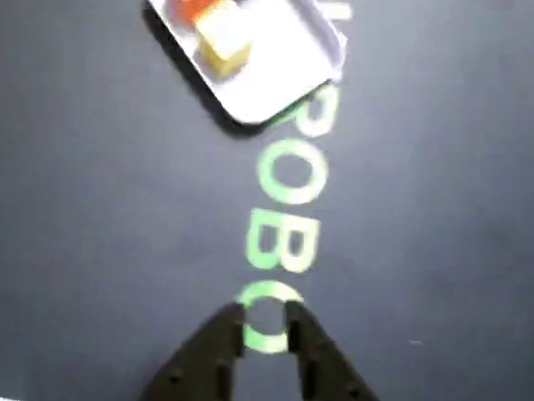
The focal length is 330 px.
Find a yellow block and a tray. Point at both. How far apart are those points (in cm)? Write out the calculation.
Yellow block: at (223, 28), depth ≈ 17.4 cm
Tray: at (298, 55), depth ≈ 20.0 cm
Difference in the image plane ≈ 4.5 cm
Depth difference = 20.0 - 17.4 = 2.6 cm
Distance = √(difference in the image plane² + depth difference²) = √(4.5² + 2.6²) = 5.2 cm
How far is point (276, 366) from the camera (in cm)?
19.1
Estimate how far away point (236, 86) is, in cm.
19.2
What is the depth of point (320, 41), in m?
0.201
